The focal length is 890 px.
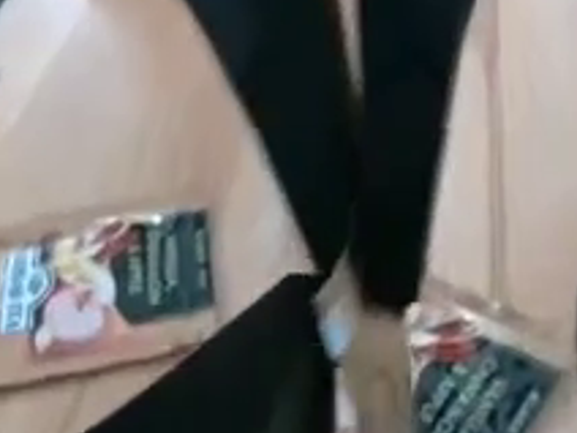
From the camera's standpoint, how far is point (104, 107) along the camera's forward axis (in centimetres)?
35.0

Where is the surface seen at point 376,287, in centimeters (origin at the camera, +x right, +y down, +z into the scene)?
(1.2, 0.9, 11.6)

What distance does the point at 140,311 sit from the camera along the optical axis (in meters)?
0.27

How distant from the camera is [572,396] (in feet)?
0.75

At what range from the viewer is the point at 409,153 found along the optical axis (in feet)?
0.36

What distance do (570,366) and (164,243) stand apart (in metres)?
0.13

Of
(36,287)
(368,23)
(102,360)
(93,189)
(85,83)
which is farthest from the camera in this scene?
(85,83)

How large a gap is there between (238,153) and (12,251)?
0.268 ft

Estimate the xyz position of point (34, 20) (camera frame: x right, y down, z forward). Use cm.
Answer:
(-11.5, -9.0, 40.6)

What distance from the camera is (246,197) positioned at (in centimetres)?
30.1

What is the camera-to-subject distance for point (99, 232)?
11.70 inches

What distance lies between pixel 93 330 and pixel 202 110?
0.358ft

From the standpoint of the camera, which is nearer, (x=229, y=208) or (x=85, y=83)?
(x=229, y=208)

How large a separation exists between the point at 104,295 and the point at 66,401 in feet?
0.13

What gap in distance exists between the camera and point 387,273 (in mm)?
116

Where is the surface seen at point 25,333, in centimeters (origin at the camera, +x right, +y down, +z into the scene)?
(-7.5, 3.3, 26.5)

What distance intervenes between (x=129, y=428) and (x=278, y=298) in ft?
0.10

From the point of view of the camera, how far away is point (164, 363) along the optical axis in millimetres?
252

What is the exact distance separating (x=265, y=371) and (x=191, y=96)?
278mm

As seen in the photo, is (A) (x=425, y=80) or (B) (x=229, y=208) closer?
(A) (x=425, y=80)

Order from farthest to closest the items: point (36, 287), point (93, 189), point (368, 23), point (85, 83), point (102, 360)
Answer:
point (85, 83), point (93, 189), point (36, 287), point (102, 360), point (368, 23)

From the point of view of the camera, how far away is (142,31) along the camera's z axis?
0.39 m

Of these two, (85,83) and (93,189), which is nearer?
(93,189)
